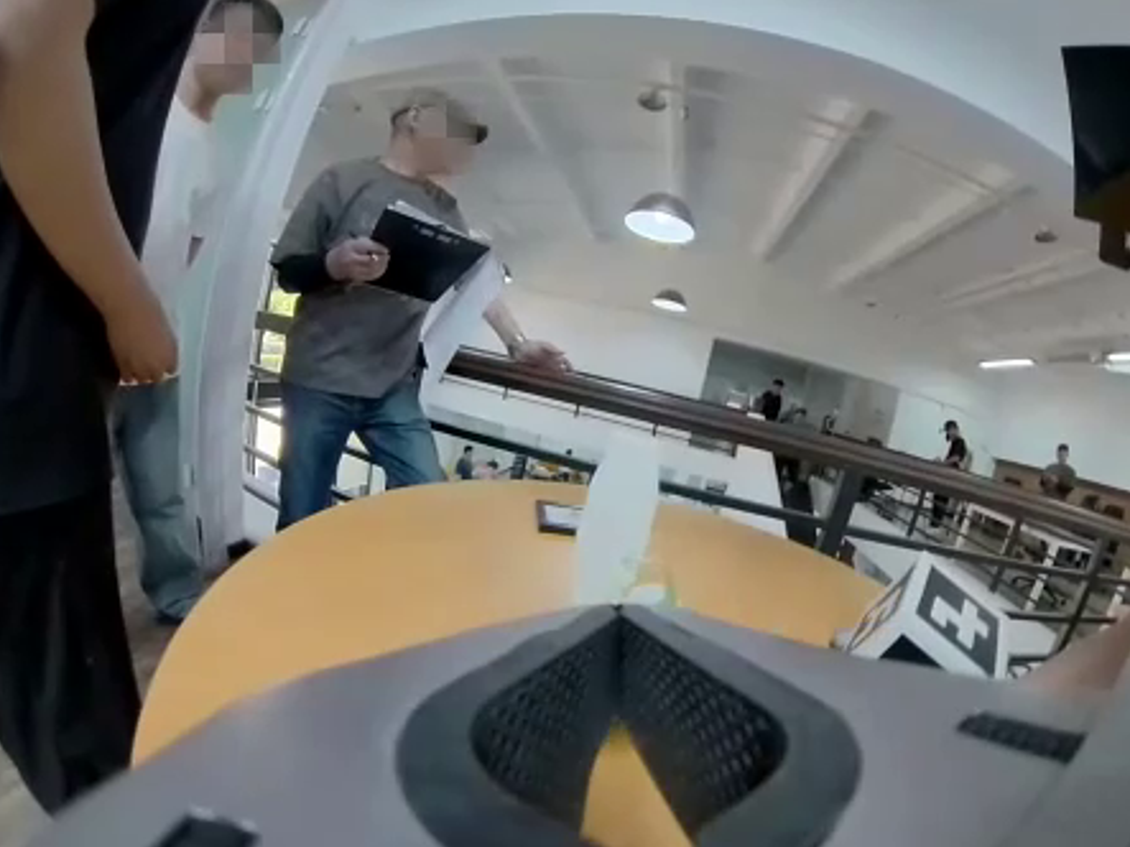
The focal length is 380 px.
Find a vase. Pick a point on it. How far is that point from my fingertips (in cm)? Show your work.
Where the fingertips would meet: pixel (635, 603), depth ≈ 11.0 cm
Vase: pixel (621, 519), depth ≈ 25.6 cm
Ahead = object depth - fingertip depth = 25.6 - 11.0 = 14.6 cm
Right of the fingertips ≈ 0.0 cm
Down from the fingertips ≈ 1.0 cm
Distance = sqrt(ahead^2 + right^2 + down^2) = sqrt(14.6^2 + 0.0^2 + 1.0^2) = 14.6 cm
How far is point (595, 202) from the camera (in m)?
3.232
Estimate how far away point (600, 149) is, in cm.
243.1
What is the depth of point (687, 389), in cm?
425.8
